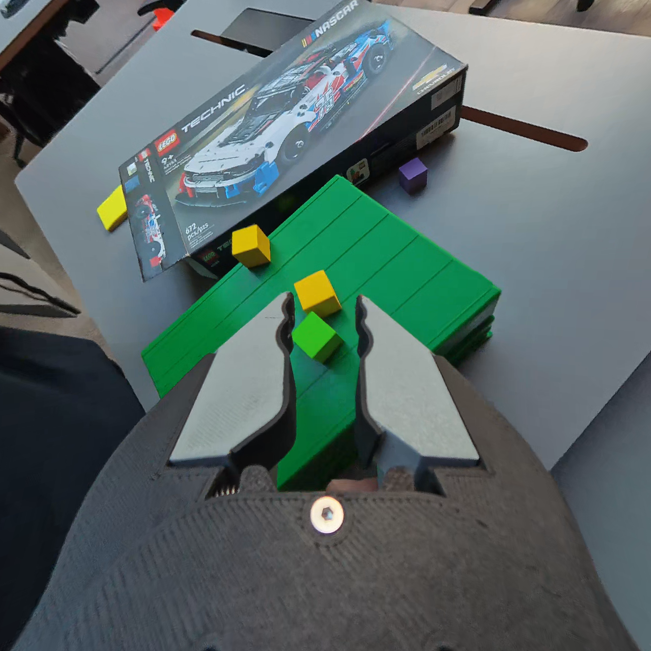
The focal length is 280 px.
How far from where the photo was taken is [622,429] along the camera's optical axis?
27.1cm

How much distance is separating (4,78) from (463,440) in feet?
7.794

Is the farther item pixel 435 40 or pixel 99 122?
pixel 99 122

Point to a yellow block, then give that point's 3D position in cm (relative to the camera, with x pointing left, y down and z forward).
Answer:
[112,208], at (41.5, -22.7, 53.8)

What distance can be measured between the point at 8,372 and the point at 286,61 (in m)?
0.533

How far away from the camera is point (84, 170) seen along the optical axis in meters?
0.636

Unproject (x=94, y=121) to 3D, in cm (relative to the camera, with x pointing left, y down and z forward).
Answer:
(58.4, -51.3, 69.9)

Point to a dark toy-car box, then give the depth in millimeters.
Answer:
(281, 113), 379 millimeters

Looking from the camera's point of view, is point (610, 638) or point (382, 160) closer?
point (610, 638)

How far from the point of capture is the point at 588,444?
27.5cm

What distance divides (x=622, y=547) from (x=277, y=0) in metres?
1.065

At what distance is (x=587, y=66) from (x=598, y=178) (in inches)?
6.69

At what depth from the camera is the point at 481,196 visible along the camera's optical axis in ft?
1.081

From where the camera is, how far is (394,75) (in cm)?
33.3

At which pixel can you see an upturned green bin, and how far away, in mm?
[406,263], 219 mm

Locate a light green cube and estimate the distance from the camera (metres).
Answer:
[317, 336], 0.193 metres

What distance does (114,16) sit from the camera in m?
3.063

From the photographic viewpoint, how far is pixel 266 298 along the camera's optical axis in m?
0.247

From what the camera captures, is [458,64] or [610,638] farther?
[458,64]

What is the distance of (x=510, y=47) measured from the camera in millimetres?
385

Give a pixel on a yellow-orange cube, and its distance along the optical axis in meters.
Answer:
(317, 291), 0.204 meters

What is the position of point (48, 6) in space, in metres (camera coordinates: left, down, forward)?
(1.224, -1.404, 1.221)

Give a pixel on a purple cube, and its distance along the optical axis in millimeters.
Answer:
(413,175), 337 millimeters
